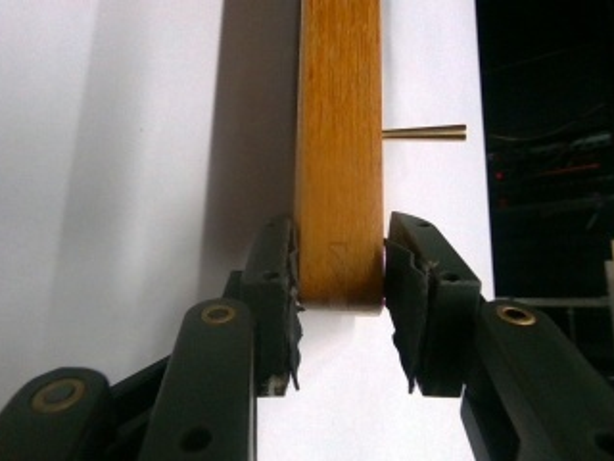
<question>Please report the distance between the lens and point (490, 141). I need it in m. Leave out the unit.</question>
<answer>1.538</answer>
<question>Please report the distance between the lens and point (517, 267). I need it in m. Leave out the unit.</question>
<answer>1.770</answer>
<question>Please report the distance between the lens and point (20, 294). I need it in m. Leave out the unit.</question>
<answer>0.097</answer>
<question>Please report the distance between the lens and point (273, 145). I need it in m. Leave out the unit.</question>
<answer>0.177</answer>
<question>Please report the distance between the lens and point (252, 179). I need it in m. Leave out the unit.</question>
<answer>0.165</answer>
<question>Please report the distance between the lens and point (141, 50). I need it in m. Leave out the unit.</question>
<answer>0.129</answer>
